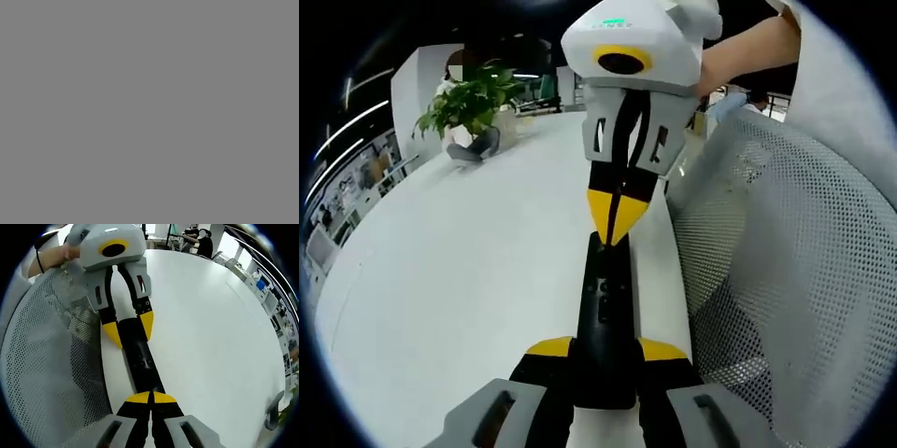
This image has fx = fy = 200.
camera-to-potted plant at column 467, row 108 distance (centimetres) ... 35
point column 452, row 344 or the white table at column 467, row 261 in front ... point column 452, row 344
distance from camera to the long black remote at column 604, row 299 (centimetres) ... 12
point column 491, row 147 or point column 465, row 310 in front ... point column 465, row 310
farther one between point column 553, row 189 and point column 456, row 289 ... point column 553, row 189
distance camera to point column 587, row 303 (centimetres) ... 12
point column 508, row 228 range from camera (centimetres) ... 21
